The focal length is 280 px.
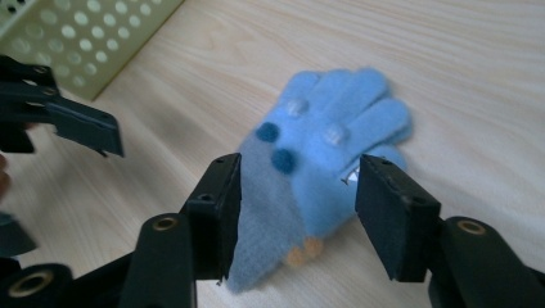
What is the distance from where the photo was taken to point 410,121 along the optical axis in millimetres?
153

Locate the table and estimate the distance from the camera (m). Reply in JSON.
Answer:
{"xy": [451, 66], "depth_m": 0.158}

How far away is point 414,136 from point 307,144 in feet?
0.19

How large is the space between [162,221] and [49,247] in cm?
22.0

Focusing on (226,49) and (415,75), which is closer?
(415,75)

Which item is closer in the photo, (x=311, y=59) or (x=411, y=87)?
(x=411, y=87)

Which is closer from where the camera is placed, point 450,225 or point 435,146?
point 450,225

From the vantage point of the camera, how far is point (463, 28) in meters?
0.16

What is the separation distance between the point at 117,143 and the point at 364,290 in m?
0.15

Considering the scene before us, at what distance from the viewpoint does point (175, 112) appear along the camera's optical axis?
0.23 metres

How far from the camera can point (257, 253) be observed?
0.14 m

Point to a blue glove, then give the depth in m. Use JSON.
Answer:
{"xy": [321, 154], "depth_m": 0.149}

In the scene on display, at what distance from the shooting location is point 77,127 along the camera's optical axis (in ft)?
0.49

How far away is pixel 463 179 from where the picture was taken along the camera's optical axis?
0.444 ft

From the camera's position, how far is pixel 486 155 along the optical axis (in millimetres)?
135

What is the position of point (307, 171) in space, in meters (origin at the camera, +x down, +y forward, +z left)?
(0.009, 0.147, -0.019)

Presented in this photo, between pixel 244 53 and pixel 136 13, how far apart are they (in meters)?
0.12

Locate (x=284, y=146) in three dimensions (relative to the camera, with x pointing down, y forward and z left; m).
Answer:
(-0.004, 0.152, -0.007)

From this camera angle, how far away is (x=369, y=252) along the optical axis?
0.455 feet
